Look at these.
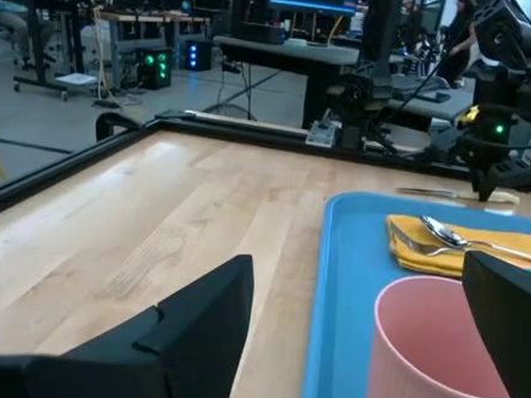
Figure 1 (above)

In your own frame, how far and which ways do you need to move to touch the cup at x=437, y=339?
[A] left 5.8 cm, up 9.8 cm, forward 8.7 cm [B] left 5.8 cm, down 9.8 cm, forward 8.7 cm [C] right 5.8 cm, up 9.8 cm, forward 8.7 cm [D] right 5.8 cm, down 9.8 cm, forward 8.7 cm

[D] right 5.8 cm, down 9.8 cm, forward 8.7 cm

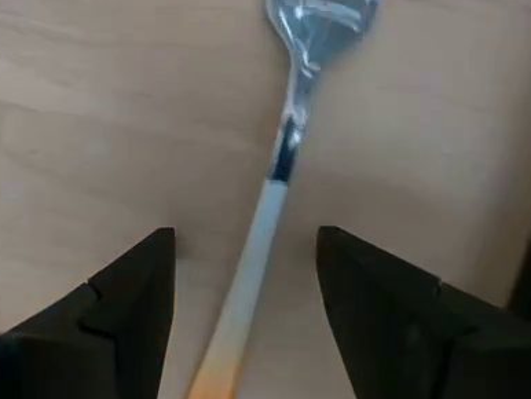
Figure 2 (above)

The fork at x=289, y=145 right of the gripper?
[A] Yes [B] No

[A] Yes

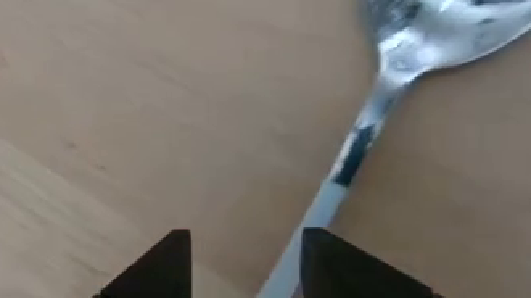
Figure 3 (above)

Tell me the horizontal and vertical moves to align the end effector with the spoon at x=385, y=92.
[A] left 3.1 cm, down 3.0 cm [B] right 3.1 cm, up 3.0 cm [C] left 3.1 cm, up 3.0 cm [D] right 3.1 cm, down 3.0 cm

[B] right 3.1 cm, up 3.0 cm

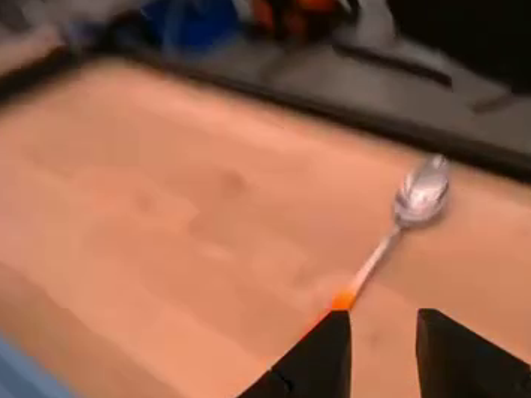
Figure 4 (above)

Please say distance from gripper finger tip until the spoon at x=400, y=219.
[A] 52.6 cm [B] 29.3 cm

[B] 29.3 cm

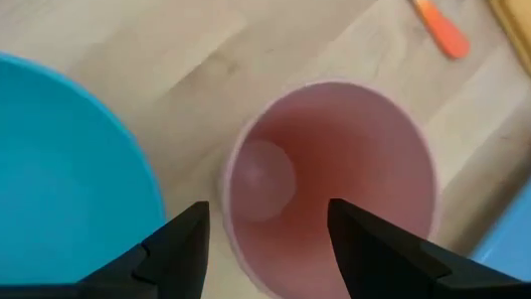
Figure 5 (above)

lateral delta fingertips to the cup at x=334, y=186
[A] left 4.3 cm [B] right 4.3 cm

[B] right 4.3 cm

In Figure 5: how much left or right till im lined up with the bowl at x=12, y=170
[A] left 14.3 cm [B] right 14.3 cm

[A] left 14.3 cm

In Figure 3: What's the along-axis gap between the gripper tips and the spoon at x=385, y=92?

1.4 cm.

